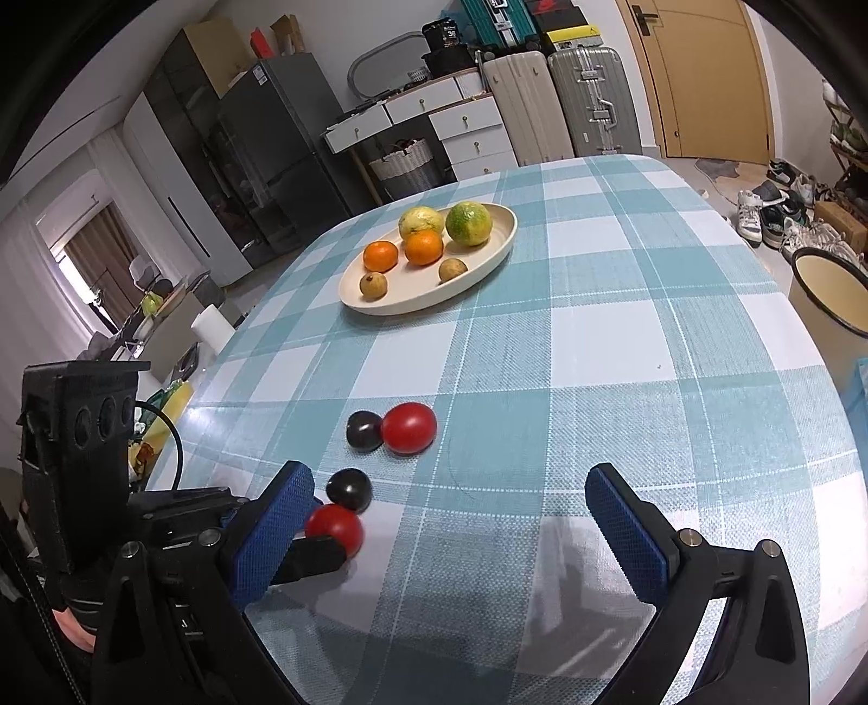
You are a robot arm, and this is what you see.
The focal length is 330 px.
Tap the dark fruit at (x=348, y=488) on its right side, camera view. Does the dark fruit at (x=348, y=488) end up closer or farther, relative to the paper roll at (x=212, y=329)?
Closer.

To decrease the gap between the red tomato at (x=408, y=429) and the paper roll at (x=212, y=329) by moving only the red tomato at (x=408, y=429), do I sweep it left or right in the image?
Left.

